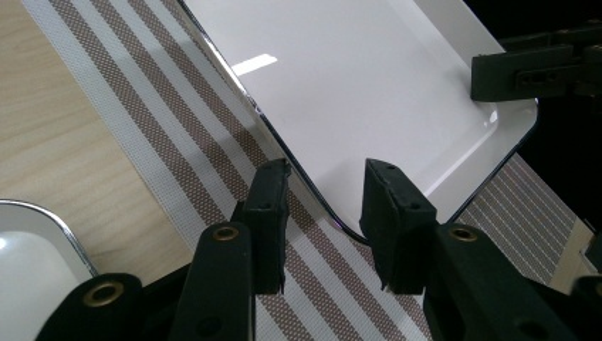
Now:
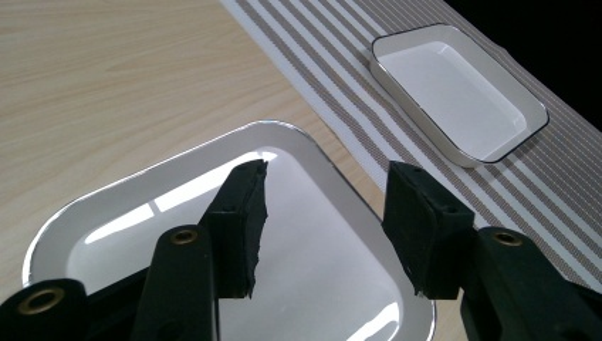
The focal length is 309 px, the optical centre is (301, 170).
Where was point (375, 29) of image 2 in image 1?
hidden
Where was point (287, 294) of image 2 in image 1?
out of view
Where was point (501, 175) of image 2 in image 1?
hidden
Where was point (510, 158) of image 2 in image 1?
hidden
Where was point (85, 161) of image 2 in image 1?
out of view
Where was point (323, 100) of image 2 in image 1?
[145, 136]
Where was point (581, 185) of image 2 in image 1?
[484, 227]
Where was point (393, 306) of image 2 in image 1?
out of view
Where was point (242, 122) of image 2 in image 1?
out of view
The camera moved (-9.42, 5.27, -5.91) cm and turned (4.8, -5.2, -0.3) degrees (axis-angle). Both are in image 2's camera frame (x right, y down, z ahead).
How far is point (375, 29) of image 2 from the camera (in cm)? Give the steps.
Match in image 1: hidden, so can't triangulate
Depth by eye ≈ 33.1 cm
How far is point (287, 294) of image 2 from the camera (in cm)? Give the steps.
Match in image 1: out of view, so can't triangulate
Depth by eye ≈ 16.4 cm
